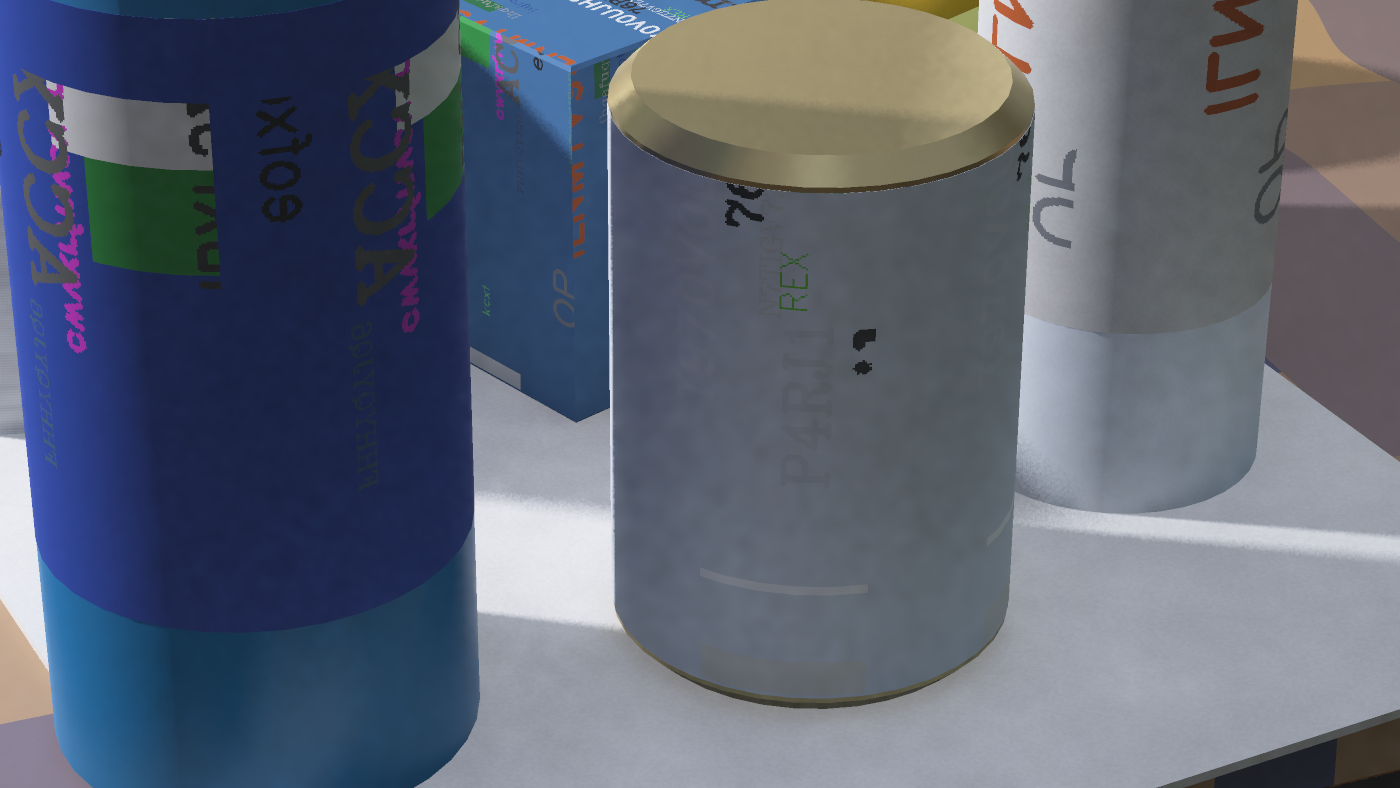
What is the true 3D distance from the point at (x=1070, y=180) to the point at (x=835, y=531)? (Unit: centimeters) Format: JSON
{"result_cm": 9.4}
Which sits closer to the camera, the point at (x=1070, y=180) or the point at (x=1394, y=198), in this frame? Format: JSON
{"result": "point at (x=1070, y=180)"}
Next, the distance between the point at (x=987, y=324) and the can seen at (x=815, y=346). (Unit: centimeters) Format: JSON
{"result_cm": 3.3}
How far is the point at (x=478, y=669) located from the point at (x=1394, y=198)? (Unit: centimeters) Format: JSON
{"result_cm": 29.1}
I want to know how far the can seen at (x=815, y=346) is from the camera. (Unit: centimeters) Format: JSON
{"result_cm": 61.5}
